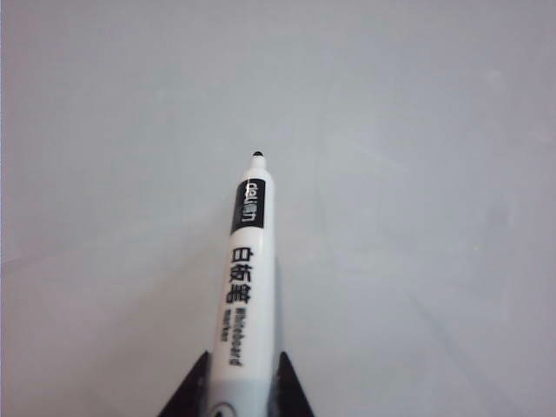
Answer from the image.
Which is at less depth: the point at 523,349 or the point at 233,400?
=> the point at 233,400
Has the point at 286,394 got more than 4 centimeters of space between it and the camera?
=> yes
Is the point at 301,400 less than 4.9 centimeters out from the lens?
=> no
Please estimate how far the point at 523,349 lies from the point at 286,394.
=> 16.5 centimeters
If you measured straight from the point at 233,400 to the point at 301,400 with a ruler, what would you get?
=> 1.4 centimeters
